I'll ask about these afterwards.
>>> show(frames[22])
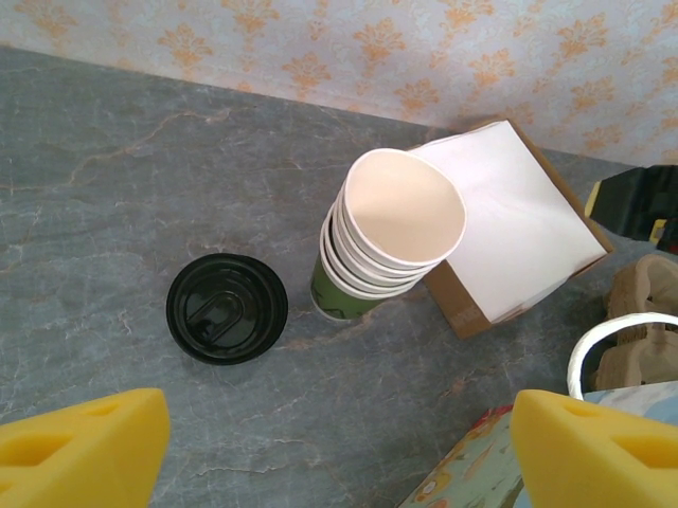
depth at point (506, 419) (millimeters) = 357
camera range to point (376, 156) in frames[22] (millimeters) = 289
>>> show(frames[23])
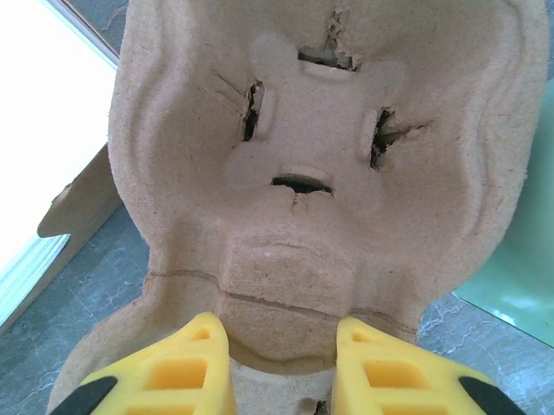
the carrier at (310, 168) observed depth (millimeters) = 108
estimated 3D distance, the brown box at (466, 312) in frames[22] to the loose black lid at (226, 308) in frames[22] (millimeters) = 231
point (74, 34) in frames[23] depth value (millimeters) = 121
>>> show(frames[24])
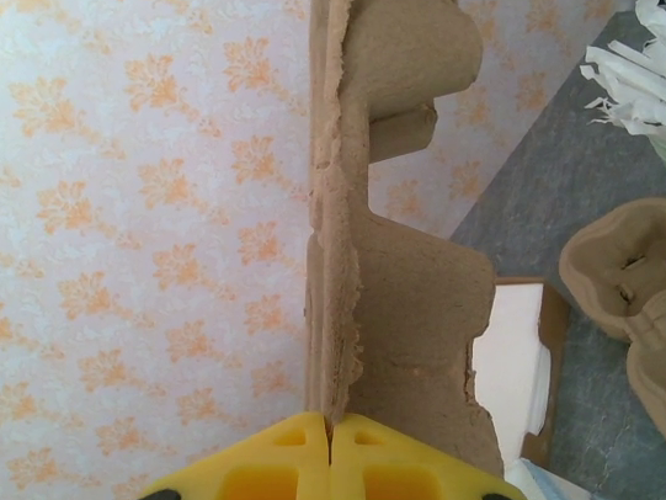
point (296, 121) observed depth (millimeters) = 520
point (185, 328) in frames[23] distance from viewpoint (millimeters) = 83
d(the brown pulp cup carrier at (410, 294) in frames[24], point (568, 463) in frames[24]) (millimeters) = 408
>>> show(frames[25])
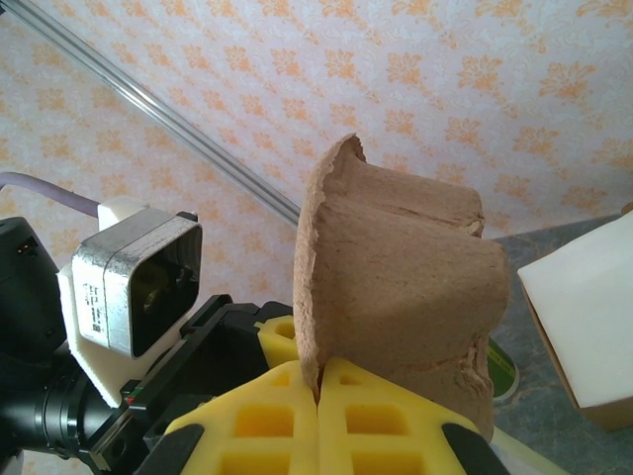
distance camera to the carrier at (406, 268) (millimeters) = 97
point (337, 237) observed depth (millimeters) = 95
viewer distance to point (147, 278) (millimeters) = 138
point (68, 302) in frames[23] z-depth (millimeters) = 174
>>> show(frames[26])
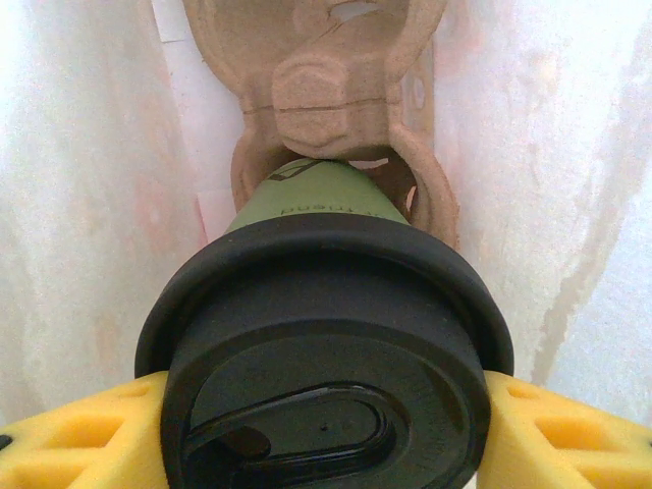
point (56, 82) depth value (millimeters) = 181
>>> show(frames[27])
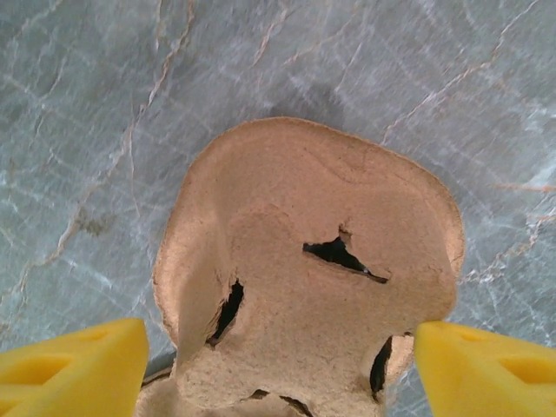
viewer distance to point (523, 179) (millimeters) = 120
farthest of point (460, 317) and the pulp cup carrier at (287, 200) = point (460, 317)
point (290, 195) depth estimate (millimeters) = 86
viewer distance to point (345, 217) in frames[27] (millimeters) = 87
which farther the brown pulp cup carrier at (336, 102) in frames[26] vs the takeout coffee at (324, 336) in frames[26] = brown pulp cup carrier
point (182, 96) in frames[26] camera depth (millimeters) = 190
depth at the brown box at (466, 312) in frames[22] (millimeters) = 411
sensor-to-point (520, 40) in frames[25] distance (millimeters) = 418
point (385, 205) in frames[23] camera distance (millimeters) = 106
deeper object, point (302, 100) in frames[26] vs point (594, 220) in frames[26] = point (594, 220) in frames[26]
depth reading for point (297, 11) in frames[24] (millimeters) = 482
